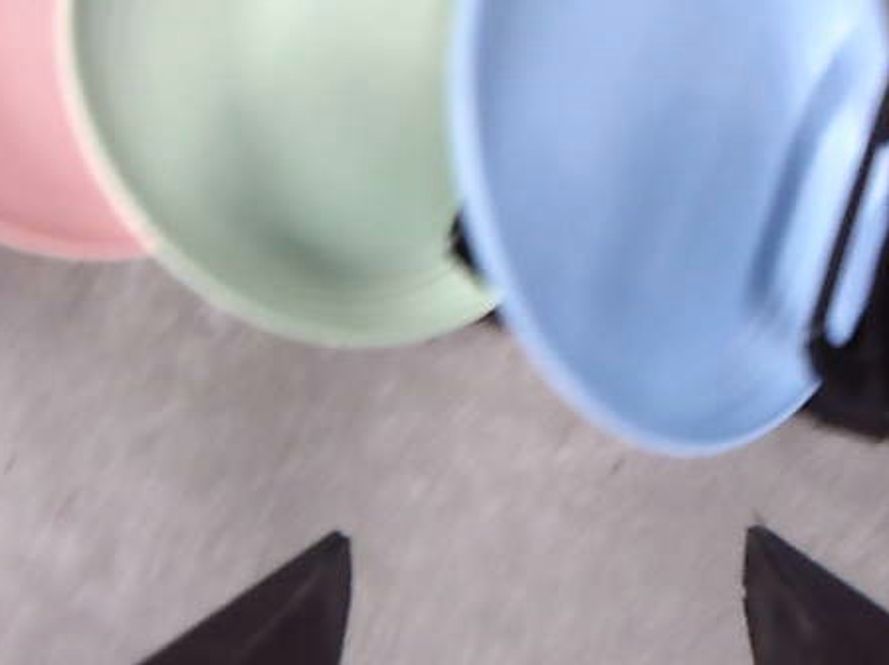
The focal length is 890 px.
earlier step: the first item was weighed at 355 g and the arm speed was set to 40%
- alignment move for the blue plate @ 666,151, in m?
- 0.040 meters to the right, 0.026 meters up.
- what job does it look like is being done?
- it looks like plates are being put into or taken out of a black rack.
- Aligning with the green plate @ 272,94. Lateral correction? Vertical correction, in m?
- 0.100 meters to the left, 0.039 meters up.
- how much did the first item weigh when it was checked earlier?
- 355 g
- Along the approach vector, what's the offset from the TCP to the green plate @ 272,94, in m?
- 0.239 meters.
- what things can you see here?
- pink, green and blue plates, a black rack-like object, gripper tips, grey surface
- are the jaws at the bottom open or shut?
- open
